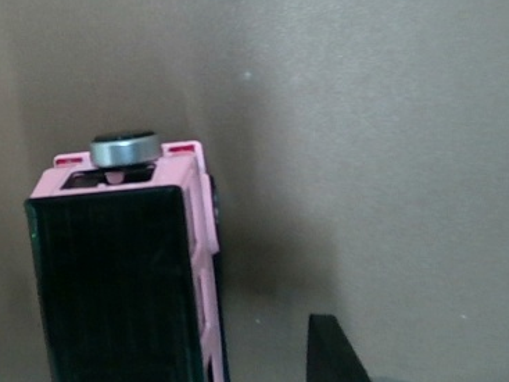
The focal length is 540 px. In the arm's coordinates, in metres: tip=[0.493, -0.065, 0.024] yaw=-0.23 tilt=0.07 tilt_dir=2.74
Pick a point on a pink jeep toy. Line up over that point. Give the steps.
Pink jeep toy: pixel (121, 216)
Going straight down, the gripper lands at: (155, 327)
Error right in the picture ≈ -0.004 m
Error up in the picture ≈ 0.041 m
Picture right, in the arm's axes = (cos(yaw), sin(yaw)) = (cos(-0.23), sin(-0.23)) = (0.974, -0.228)
Picture up, in the arm's axes = (-sin(yaw), cos(yaw)) = (0.228, 0.974)
Move = error right · picture right + error up · picture up = -0.004 · (0.974, -0.228) + 0.041 · (0.228, 0.974) = (0.005, 0.041) m
New position = tip + move = (0.493, -0.065) + (0.005, 0.041) = (0.498, -0.024) m
Distance to move = √(0.005² + 0.041²) = 0.041 m
Lined up before the move (within 0.02 m)? 0.041 ≥ 0.02, so no
